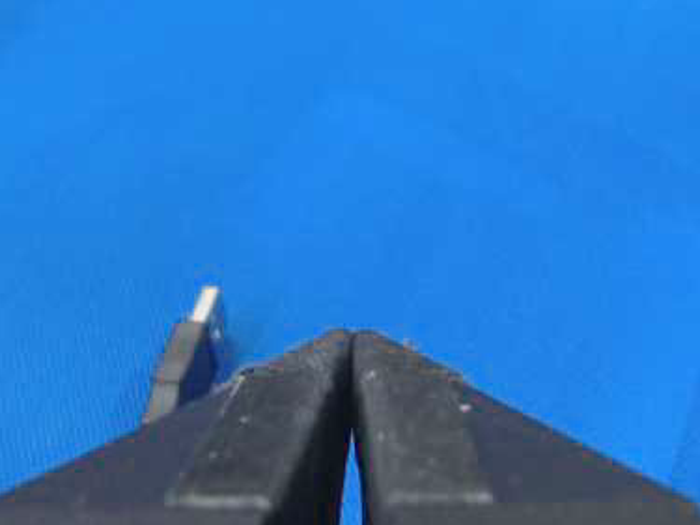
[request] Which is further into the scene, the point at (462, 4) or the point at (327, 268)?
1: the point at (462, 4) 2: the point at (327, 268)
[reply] 1
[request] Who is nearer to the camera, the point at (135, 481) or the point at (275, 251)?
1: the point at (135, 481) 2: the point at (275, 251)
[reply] 1
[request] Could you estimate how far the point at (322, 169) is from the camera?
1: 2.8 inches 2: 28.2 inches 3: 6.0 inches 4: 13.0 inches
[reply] 4
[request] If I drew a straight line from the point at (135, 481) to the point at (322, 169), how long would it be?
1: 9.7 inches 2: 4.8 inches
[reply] 1
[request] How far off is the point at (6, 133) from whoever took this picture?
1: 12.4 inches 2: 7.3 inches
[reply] 1
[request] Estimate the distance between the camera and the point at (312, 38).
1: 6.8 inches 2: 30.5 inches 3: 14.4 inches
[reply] 3
